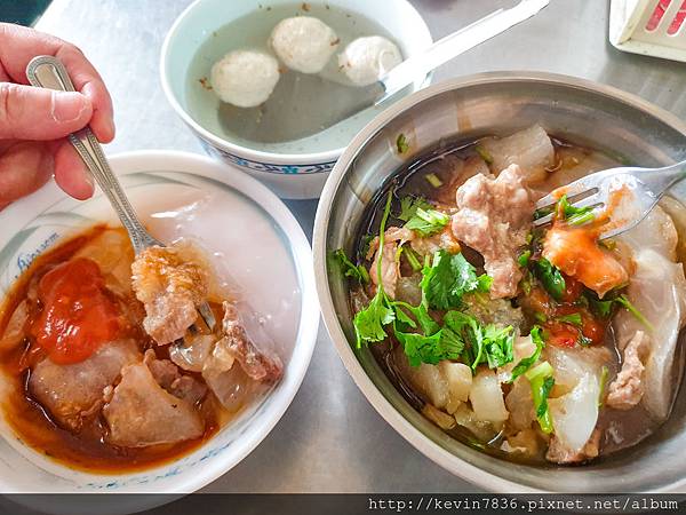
**The sliced meat piece located at (495, 224): how wide in cm?**
Approx. 3.1 cm

**Judging by the image, how wide do you think the meatball located at (245, 78) is in cm?**
Approx. 3.2 cm

**Estimate the camera's range to the sliced meat piece located at (495, 224). Use cm.**
Approx. 36.7 cm

**How long does the sliced meat piece located at (495, 224) measure from end to end in cm?**
Approx. 4.6 cm

